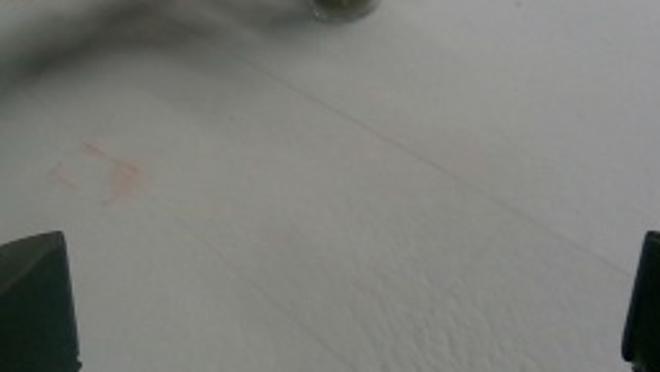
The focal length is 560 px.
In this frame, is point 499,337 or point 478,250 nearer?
point 499,337

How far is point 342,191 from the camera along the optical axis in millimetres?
249

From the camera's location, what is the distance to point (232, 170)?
263 millimetres

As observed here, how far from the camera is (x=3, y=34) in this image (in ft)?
1.164

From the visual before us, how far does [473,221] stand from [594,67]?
10.6 cm

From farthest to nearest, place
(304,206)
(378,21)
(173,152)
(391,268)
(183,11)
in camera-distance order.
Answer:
(183,11), (378,21), (173,152), (304,206), (391,268)

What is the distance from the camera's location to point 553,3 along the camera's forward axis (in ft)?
1.007

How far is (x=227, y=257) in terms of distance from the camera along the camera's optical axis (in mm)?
235

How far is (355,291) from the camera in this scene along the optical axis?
0.720ft

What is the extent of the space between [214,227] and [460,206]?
107 millimetres

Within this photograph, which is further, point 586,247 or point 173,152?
point 173,152

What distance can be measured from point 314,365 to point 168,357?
0.190ft

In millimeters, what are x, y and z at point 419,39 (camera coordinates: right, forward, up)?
(47, 303, 77)

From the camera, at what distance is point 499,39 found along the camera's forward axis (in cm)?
29.5

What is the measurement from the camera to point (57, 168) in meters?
0.278

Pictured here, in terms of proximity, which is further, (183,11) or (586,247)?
(183,11)

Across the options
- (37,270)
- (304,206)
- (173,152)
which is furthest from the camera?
(173,152)

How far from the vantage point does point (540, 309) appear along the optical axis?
206 mm

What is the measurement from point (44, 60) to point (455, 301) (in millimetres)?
278

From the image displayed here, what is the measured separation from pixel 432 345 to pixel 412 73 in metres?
0.143

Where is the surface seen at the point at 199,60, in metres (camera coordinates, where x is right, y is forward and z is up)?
(-0.074, 0.315, 0.071)

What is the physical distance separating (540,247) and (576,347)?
0.135 feet

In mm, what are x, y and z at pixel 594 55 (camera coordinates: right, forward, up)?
(127, 280, 63)
